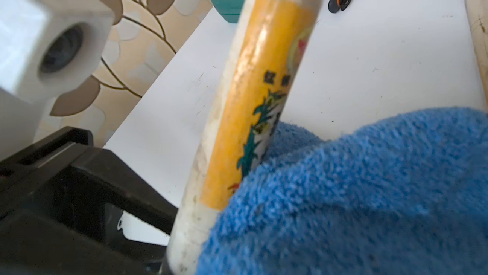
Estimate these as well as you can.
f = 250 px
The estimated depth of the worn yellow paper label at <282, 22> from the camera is 6.9 centimeters.
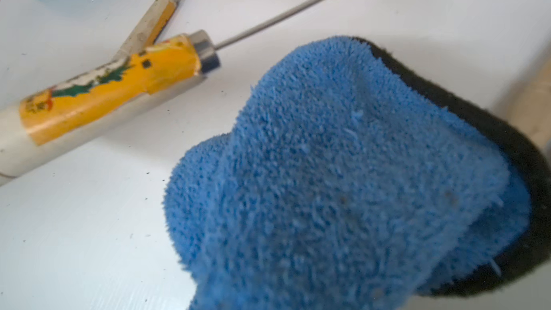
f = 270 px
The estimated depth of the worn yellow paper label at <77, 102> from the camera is 11.8 centimeters.
